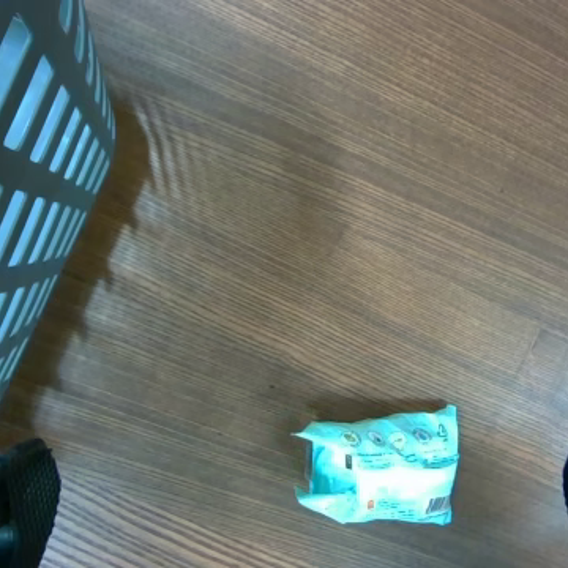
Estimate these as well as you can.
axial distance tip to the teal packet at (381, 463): 16.5 cm.
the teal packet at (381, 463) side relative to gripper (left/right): Right.
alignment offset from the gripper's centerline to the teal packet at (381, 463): Right 4.2 cm; down 16.6 cm.
